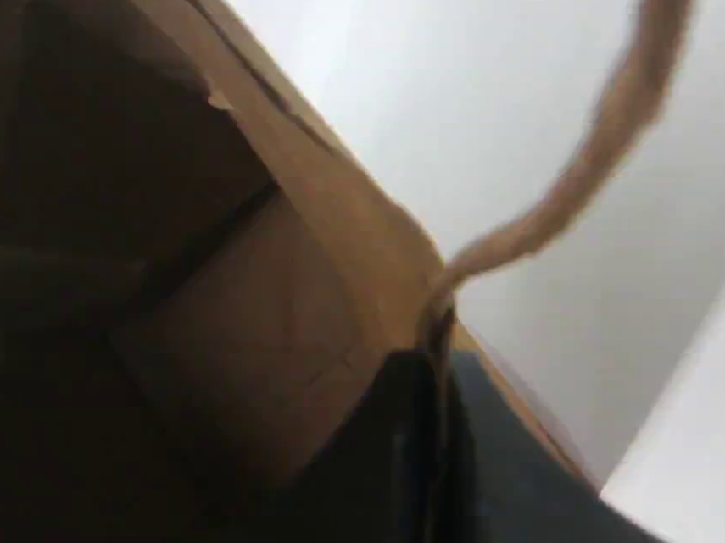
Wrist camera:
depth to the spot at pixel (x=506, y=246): 13.5 in.
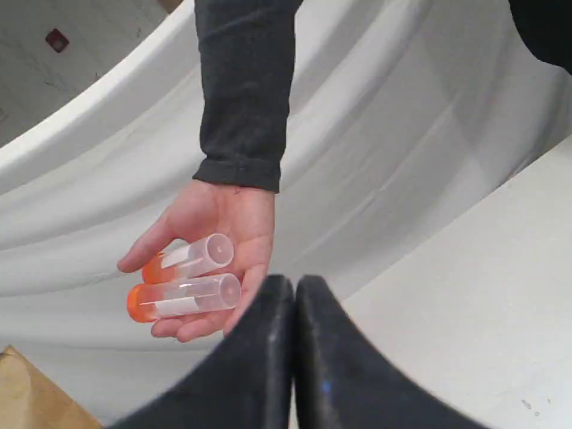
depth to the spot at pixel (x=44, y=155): 40.9 in.
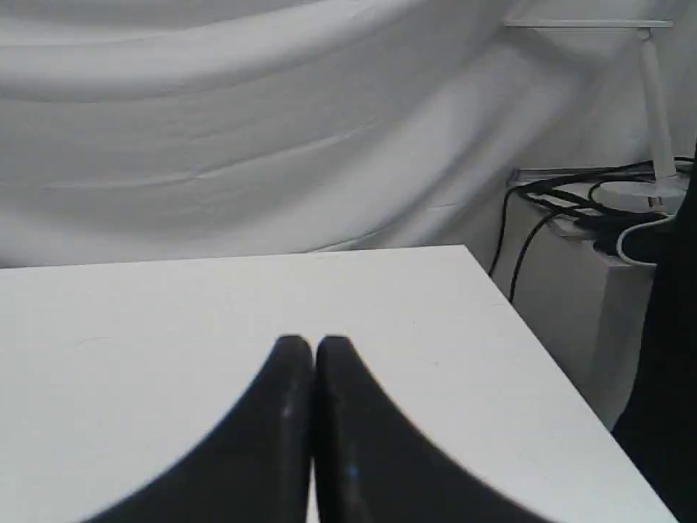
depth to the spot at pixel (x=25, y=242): 42.5 in.
